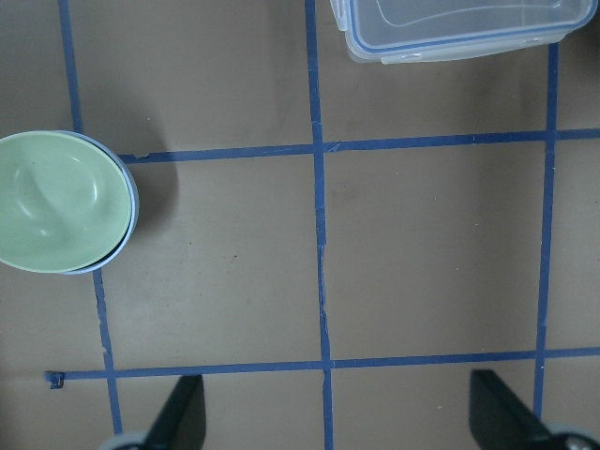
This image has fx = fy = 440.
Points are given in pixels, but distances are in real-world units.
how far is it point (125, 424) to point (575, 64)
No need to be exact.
about 63 centimeters
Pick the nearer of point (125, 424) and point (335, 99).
point (335, 99)
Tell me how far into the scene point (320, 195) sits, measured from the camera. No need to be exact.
about 46 centimeters
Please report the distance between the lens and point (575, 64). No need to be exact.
about 43 centimeters
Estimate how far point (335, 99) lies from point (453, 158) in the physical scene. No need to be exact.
about 14 centimeters
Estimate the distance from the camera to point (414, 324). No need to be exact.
about 48 centimeters
